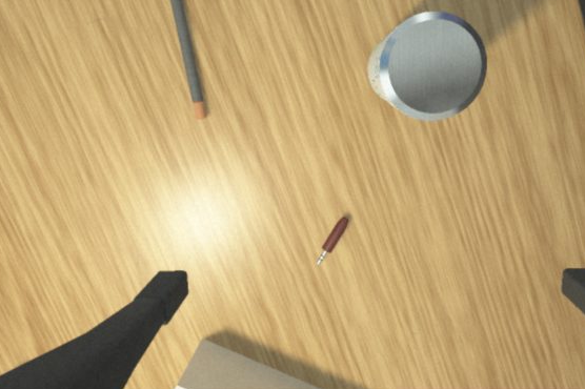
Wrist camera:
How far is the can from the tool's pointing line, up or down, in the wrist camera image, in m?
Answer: up by 0.061 metres
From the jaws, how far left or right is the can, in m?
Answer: right by 0.035 metres
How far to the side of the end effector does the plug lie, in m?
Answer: left by 0.012 metres
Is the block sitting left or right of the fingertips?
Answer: left
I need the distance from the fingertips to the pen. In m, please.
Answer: 0.286 metres
